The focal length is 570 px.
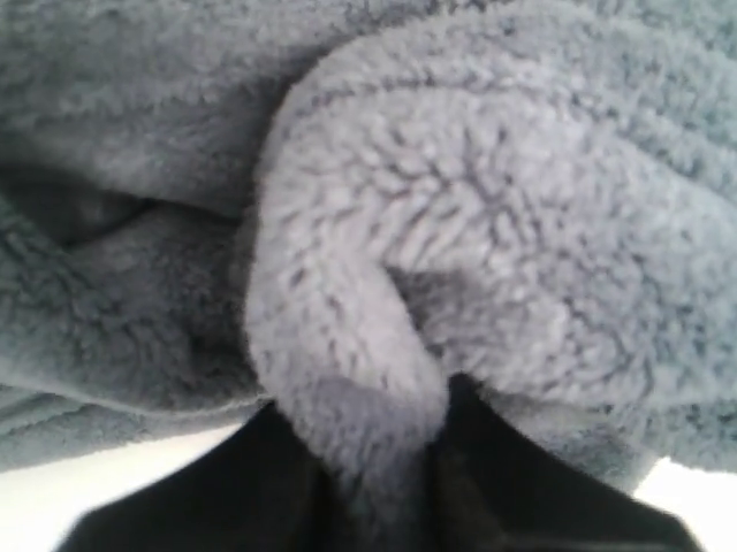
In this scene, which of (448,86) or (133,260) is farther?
(133,260)

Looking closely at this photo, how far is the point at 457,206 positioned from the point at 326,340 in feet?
0.088

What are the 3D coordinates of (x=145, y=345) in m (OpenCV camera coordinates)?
(-0.043, 0.018, 0.110)

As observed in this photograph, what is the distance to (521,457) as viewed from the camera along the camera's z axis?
2.85 inches

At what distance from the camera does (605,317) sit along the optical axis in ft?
0.292

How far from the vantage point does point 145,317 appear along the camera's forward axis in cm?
11.0

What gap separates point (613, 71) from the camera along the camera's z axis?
8.8cm

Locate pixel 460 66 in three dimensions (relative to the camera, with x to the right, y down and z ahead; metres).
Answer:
(0.014, -0.028, 0.084)

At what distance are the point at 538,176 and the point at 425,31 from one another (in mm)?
28

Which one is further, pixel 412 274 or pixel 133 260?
pixel 133 260

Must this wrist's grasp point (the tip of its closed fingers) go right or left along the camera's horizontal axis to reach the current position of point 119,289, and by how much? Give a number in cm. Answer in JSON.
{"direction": "left", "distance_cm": 4.8}

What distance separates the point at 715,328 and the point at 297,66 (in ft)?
0.259

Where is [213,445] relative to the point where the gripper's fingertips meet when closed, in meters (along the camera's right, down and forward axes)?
(-0.050, 0.027, 0.058)

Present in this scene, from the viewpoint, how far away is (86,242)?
0.106 m

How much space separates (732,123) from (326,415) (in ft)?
0.257

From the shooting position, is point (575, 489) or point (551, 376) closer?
point (575, 489)

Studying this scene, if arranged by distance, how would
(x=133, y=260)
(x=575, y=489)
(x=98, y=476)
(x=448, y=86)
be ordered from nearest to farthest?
(x=575, y=489) < (x=448, y=86) < (x=133, y=260) < (x=98, y=476)

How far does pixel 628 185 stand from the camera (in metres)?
0.086

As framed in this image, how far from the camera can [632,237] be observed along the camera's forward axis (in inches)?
3.44

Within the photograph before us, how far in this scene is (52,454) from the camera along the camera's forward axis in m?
0.165

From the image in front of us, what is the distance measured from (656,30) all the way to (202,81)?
72 mm

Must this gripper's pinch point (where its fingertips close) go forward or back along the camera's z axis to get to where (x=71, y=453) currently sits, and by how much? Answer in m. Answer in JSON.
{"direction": "forward", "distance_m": 0.047}

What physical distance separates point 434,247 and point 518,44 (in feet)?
0.111

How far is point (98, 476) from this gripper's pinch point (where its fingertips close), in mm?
111

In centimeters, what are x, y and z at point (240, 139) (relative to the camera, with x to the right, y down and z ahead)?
(-2.2, -2.0, 10.0)

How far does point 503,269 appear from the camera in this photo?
0.085 metres

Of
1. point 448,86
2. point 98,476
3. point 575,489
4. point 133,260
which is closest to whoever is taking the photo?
point 575,489
